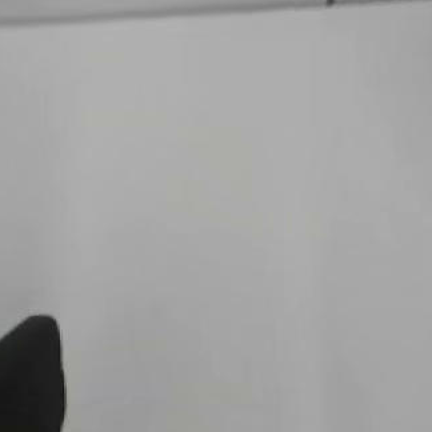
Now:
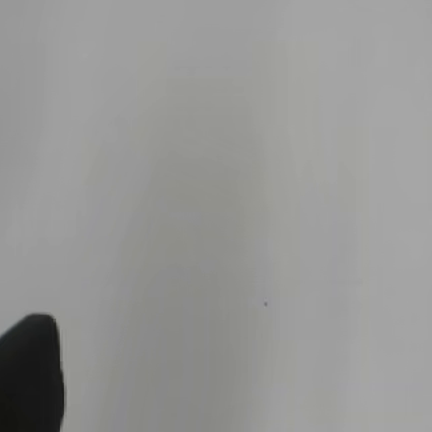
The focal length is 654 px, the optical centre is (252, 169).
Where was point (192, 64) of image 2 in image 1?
hidden
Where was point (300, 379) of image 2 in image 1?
out of view
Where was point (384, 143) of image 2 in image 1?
[200, 406]
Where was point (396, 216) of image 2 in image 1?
out of view
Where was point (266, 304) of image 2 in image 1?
out of view
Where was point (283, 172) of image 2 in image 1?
out of view
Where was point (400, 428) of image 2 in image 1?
out of view
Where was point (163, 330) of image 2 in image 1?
out of view
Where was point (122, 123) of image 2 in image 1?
out of view
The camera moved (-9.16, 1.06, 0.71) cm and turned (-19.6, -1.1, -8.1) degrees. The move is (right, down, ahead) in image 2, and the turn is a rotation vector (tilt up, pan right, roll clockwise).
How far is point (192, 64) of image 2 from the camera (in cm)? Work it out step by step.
Same point in image 1: hidden, so can't triangulate
Depth ≈ 33.7 cm
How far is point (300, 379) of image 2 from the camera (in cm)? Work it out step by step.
Same point in image 1: out of view, so can't triangulate
Depth ≈ 30.3 cm
